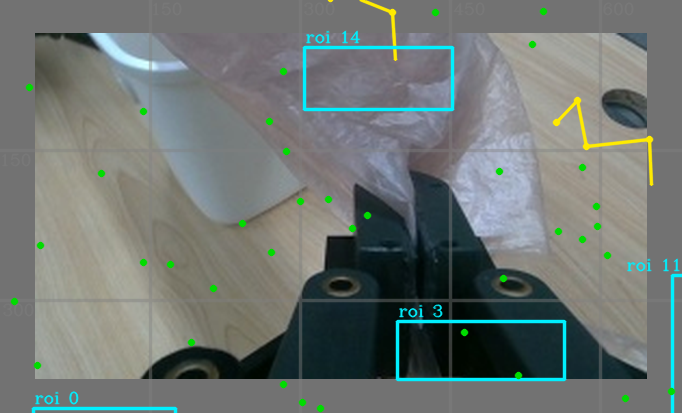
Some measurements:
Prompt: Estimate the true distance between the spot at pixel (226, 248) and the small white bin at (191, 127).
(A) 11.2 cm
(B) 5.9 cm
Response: A

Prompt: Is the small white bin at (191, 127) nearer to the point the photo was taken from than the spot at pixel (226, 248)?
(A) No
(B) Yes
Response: B

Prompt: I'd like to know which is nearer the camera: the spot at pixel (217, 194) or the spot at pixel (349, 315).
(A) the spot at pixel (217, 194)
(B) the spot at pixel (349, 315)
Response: B

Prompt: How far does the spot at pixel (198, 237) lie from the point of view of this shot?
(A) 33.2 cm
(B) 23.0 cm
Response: A

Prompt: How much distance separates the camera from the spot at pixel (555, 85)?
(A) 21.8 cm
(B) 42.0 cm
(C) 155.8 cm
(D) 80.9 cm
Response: B

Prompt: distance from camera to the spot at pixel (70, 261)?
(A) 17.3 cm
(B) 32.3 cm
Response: B

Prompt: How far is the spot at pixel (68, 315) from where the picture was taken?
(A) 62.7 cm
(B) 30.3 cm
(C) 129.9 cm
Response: B

